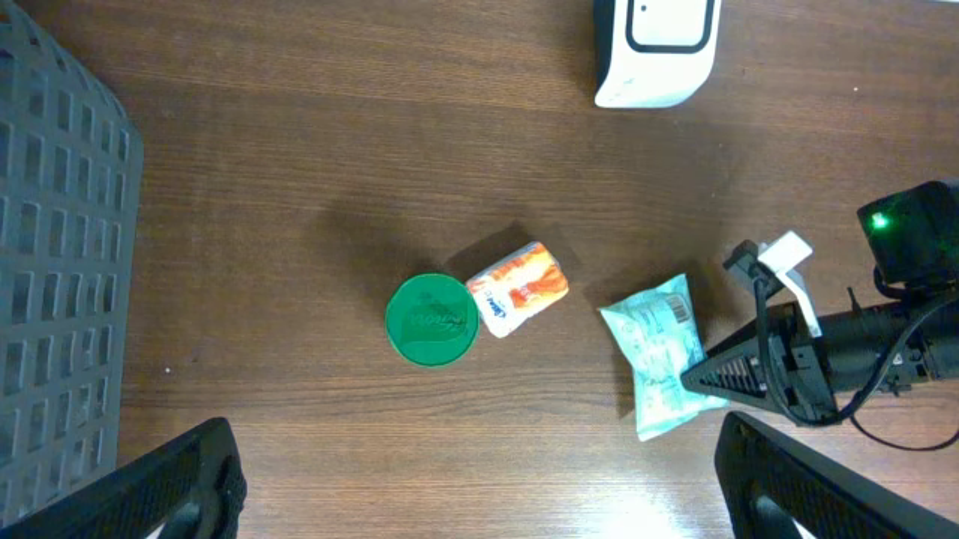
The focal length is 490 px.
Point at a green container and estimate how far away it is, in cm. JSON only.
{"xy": [430, 309], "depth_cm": 34.0}
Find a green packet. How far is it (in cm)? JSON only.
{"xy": [651, 321], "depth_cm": 41.5}
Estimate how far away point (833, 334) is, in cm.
34.3
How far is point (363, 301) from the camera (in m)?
0.415
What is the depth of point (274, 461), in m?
0.400
